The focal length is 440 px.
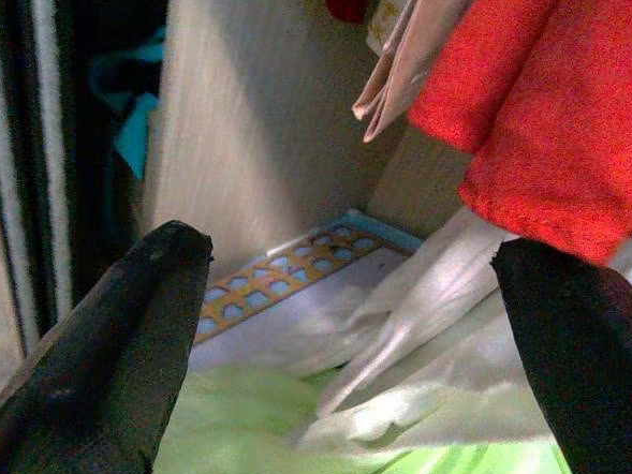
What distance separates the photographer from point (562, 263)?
0.079 metres

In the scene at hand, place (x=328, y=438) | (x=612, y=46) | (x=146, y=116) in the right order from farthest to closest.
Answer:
(x=146, y=116), (x=328, y=438), (x=612, y=46)

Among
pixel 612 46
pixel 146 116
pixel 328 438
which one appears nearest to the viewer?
pixel 612 46

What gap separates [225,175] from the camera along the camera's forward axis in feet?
1.643

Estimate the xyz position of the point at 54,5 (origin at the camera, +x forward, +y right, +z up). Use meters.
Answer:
(0.272, -0.167, 0.147)

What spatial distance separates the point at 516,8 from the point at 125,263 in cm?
8.8

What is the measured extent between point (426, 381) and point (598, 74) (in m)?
0.125

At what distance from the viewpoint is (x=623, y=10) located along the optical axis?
6.7 cm

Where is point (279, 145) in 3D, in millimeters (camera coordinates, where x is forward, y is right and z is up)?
(514, -43, 109)

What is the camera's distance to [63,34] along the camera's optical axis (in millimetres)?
290

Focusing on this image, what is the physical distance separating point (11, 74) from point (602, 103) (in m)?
0.356

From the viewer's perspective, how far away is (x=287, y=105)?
0.480 meters

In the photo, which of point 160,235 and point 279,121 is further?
point 279,121

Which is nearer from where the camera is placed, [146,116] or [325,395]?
[325,395]

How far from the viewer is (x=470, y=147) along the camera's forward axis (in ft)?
0.313

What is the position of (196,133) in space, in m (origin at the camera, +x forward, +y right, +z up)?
(0.444, -0.123, 0.107)

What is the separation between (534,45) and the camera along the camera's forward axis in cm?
8.5

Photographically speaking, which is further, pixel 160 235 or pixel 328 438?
pixel 328 438

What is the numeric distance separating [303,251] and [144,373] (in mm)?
516

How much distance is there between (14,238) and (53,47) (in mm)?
194

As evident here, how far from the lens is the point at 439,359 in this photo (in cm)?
16.3

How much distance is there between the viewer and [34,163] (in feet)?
1.112

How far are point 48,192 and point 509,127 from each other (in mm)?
373
